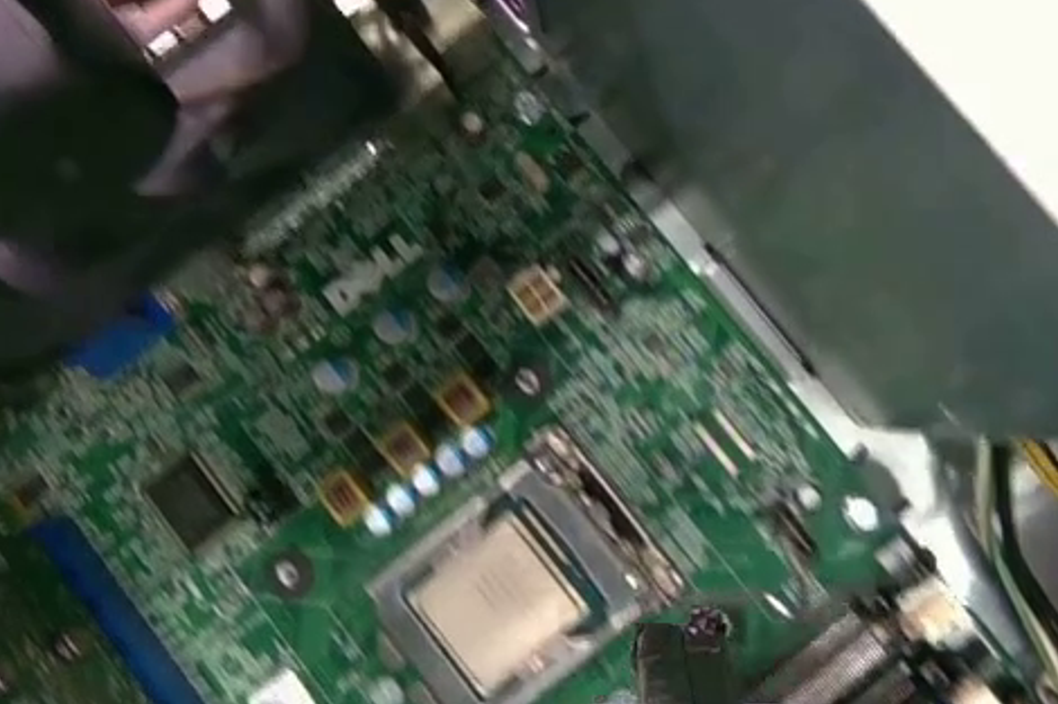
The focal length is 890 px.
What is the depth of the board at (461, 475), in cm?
21.8
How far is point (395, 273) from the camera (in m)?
0.23
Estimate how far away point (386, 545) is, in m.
0.22
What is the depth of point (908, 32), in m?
0.09
